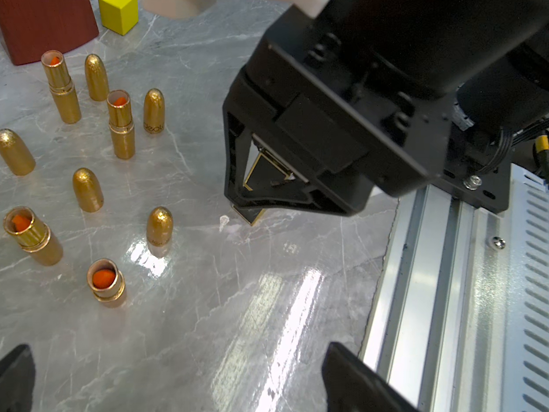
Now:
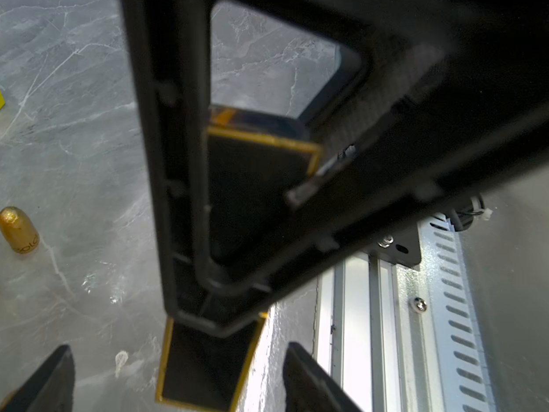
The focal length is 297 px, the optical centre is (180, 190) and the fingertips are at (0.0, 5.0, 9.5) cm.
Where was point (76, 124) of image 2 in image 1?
[193, 45]
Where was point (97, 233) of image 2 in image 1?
[209, 130]
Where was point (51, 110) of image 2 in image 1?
[174, 32]
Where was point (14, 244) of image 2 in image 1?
[149, 122]
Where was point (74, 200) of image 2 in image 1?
[191, 103]
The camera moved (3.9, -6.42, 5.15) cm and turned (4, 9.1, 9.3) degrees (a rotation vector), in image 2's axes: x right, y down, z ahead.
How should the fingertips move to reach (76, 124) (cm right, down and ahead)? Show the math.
Match in image 1: (193, 45)
Lens distortion: small, but non-square pixels can throw off triangulation
Depth ~ 28.2 cm
Right of the camera ~ -10.0 cm
Down from the camera ~ -5.9 cm
From the fingertips = (right, down, depth) - fingertips = (-10.0, -5.9, 28.2) - (0.0, 5.0, 9.5) = (-10.0, -10.9, 18.7) cm
If I closed now, would that point be between the fingertips? no
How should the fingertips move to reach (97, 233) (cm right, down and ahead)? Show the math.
Match in image 1: (209, 130)
Lens distortion: small, but non-square pixels can throw off triangulation
Depth ~ 23.0 cm
Right of the camera ~ -6.5 cm
Down from the camera ~ 3.1 cm
From the fingertips = (right, down, depth) - fingertips = (-6.5, 3.1, 23.0) - (0.0, 5.0, 9.5) = (-6.5, -1.9, 13.5) cm
If I closed now, would that point be between the fingertips? no
